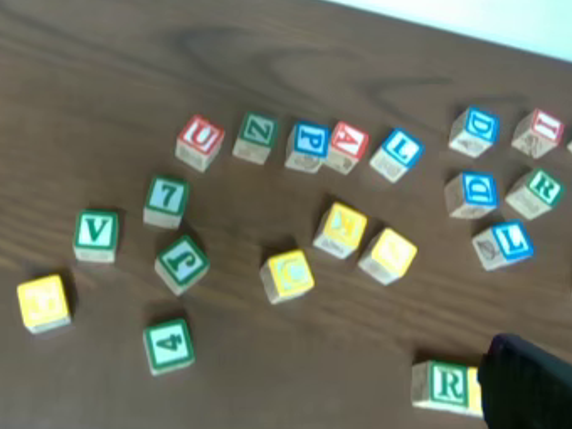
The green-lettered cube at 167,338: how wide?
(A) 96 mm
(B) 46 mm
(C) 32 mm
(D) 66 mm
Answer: C
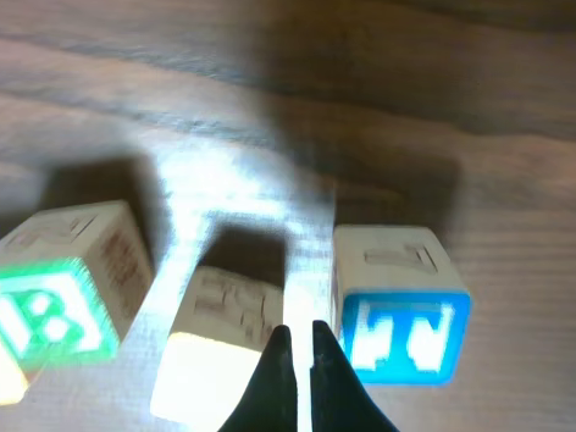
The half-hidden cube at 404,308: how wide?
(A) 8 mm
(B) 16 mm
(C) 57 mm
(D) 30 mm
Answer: D
